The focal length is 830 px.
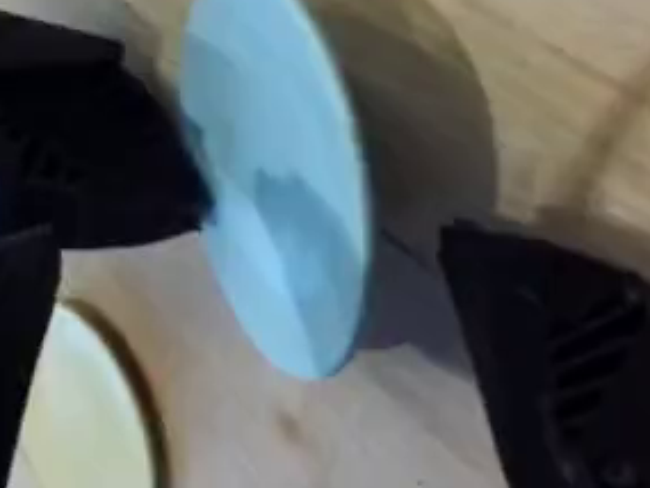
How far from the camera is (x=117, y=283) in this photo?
33.3cm

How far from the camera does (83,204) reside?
0.239 metres

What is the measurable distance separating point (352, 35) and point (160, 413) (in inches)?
7.01

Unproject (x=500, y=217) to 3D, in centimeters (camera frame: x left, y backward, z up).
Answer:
(-4.2, -20.8, 0.7)

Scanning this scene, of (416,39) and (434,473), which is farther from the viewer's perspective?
(434,473)

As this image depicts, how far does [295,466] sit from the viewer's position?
0.923ft

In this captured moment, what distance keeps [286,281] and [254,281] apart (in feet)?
0.071

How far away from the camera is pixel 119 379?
0.334 metres

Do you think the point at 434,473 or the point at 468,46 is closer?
the point at 468,46

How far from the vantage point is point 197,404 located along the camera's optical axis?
31.3 cm

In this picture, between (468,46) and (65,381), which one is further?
(65,381)

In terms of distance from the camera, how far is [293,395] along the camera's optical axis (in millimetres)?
274

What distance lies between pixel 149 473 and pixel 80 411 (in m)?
0.056

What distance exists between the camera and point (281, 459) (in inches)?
11.28

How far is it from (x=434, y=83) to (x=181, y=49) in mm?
102

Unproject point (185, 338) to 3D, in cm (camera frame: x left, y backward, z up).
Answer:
(5.2, -30.9, -3.5)

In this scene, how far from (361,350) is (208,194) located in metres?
0.068

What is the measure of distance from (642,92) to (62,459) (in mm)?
313

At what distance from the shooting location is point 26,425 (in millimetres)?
413

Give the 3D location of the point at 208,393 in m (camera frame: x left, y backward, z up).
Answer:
(0.043, -0.306, -0.054)

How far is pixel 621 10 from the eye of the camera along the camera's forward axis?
0.178 metres

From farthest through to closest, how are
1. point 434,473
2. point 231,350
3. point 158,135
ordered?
point 231,350, point 158,135, point 434,473

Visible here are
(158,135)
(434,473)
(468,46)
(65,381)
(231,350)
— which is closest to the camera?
(468,46)
